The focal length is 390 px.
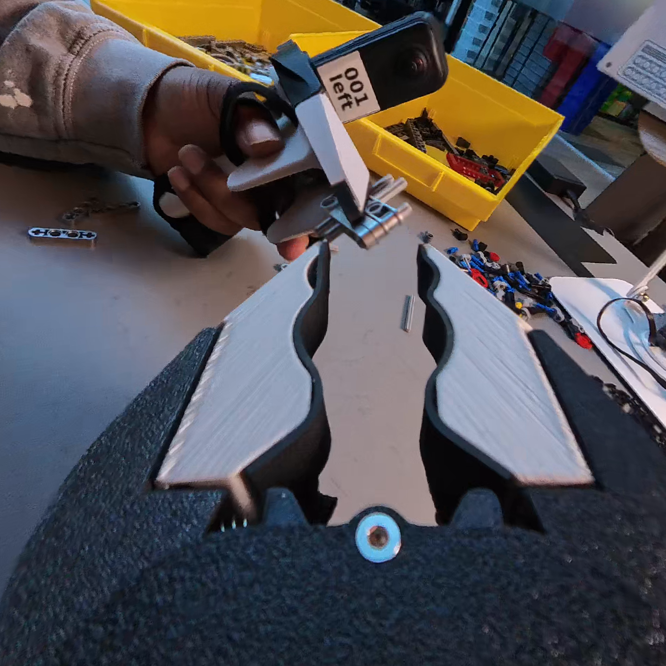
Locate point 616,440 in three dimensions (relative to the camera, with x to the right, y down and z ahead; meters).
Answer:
(0.051, 0.018, 0.066)

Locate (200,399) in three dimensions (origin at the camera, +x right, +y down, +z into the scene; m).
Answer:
(-0.025, 0.012, 0.082)

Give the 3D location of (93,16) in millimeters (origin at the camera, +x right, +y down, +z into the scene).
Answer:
(-152, -205, 245)

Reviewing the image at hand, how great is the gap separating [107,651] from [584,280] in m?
0.471

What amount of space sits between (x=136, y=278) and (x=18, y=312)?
0.055 m

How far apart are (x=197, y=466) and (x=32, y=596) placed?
0.89 inches

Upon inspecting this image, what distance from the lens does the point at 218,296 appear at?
250 millimetres

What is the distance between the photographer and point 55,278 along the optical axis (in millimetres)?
227

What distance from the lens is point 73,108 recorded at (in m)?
0.248

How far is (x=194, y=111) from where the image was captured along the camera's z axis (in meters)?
0.222

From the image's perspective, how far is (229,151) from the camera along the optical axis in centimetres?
18.4

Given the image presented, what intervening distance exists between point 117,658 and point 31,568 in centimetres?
2.1

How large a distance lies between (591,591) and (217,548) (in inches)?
1.85

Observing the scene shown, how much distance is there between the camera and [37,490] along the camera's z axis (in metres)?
0.168

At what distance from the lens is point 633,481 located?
60mm

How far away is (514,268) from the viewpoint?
364mm

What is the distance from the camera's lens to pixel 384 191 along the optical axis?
0.143m

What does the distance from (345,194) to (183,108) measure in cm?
15.1
